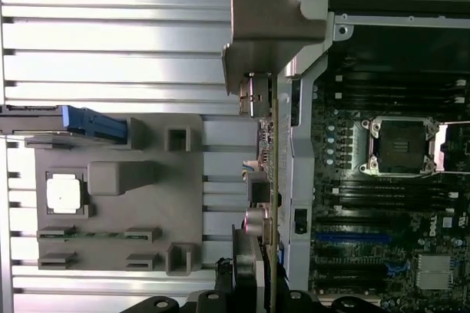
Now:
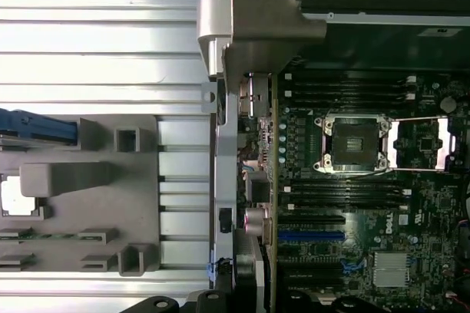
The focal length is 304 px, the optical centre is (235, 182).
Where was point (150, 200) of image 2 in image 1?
[194, 200]
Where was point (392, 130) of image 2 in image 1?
[440, 133]
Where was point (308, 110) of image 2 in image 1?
[355, 112]
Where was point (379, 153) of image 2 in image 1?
[425, 156]
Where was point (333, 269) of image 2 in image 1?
[376, 271]
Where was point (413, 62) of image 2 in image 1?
[463, 66]
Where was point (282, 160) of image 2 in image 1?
[330, 162]
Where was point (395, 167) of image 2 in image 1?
[441, 170]
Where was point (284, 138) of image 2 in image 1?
[332, 140]
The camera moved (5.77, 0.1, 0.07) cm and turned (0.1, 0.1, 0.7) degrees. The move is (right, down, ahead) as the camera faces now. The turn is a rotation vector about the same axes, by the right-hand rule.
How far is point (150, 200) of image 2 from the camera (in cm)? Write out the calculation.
In image 1: (194, 200)
Lens distortion: small
Without the rotation = (194, 200) rotated by (-0.1, -0.1, -0.7) degrees = (194, 201)
Disparity in x = 194 − 150 = 44 px
Pixels from centre = 194 − 235 = -41 px
Depth = (focal length × move right − pixels from centre × move ahead) / disparity = (304 × 5.77 − (-41) × 0.07) / 44 = (1754.08 − (-2.87)) / 44 = 1756.95 / 44 = 39.9 cm
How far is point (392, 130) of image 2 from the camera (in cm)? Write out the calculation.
In image 1: (440, 133)
Lens distortion: small
Without the rotation = (440, 133) rotated by (-0.1, -0.1, -0.7) degrees = (439, 131)
Disparity in x = 439 − 392 = 47 px
Pixels from centre = 439 − 235 = 204 px
Depth = (focal length × move right − pixels from centre × move ahead) / disparity = (304 × 5.77 − 204 × 0.07) / 47 = (1754.08 − 14.28) / 47 = 1739.8 / 47 = 37.0 cm
